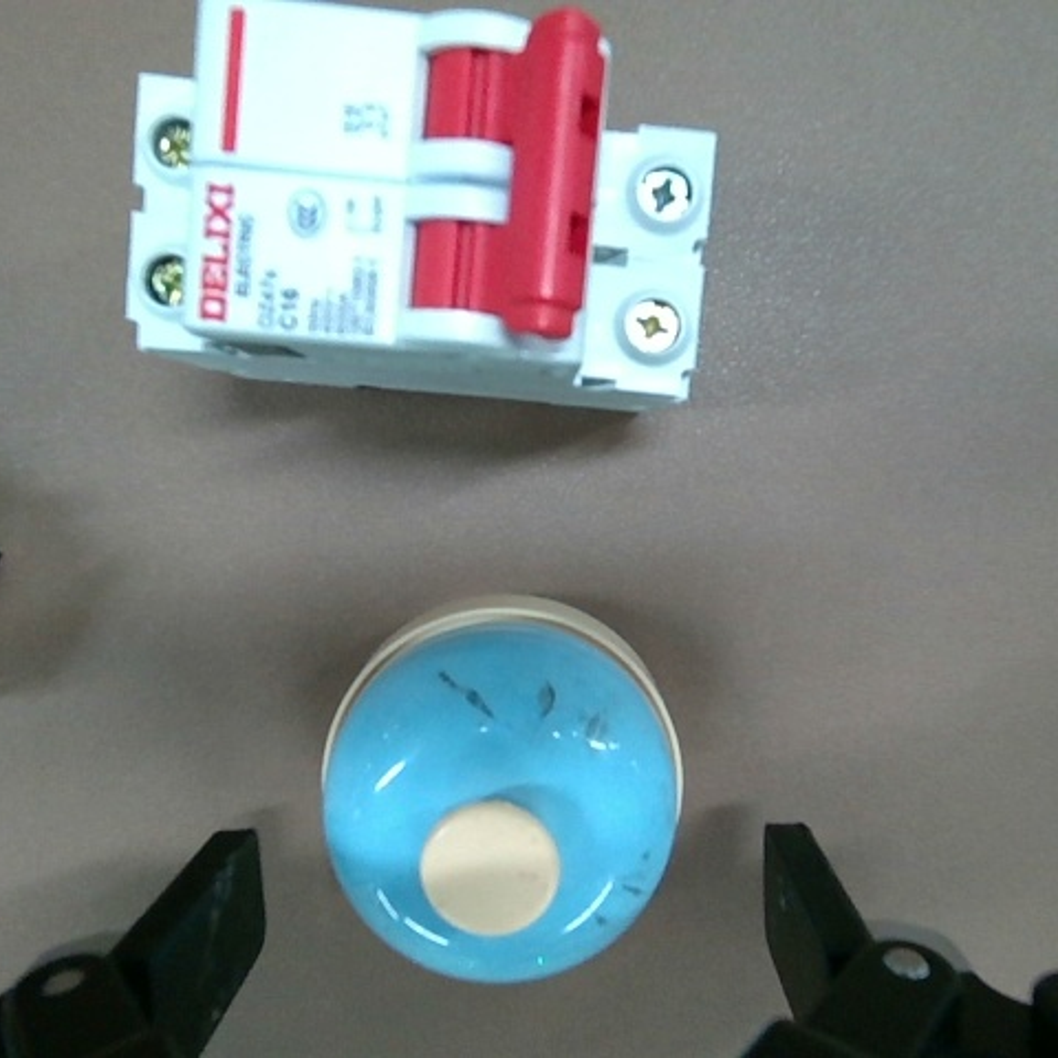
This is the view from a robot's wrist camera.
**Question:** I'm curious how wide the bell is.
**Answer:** 2.3 inches

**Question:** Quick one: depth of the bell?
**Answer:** 4.8 inches

